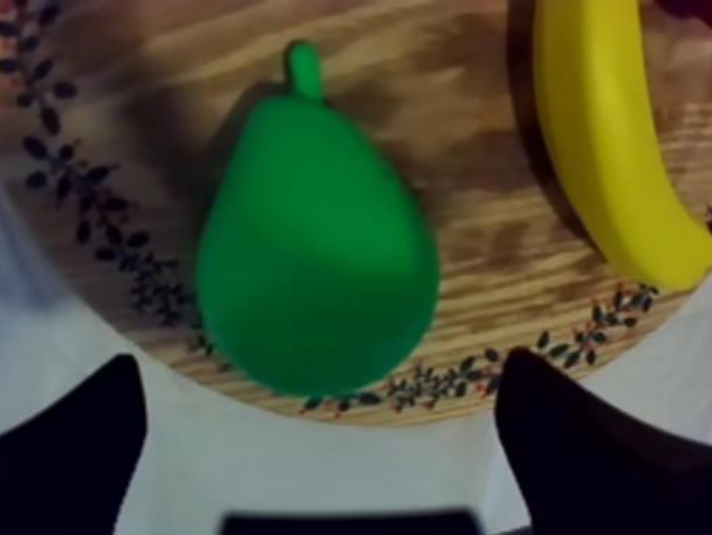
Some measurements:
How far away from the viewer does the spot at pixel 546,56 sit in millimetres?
149 millimetres from the camera.
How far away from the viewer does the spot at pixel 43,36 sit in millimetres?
143 millimetres from the camera.
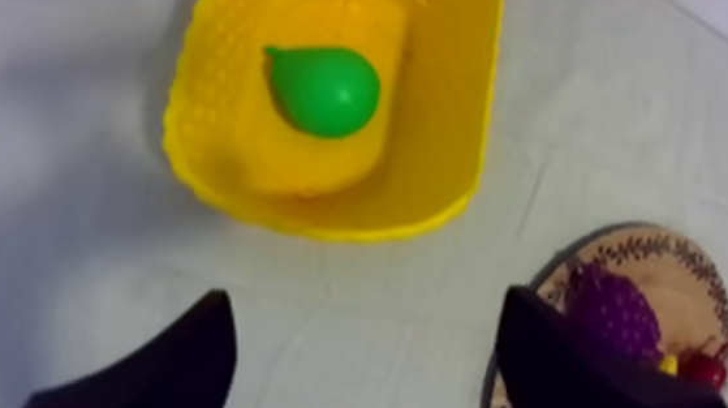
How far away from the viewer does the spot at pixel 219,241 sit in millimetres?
389 millimetres from the camera.
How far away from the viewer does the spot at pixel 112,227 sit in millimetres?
371 millimetres from the camera.
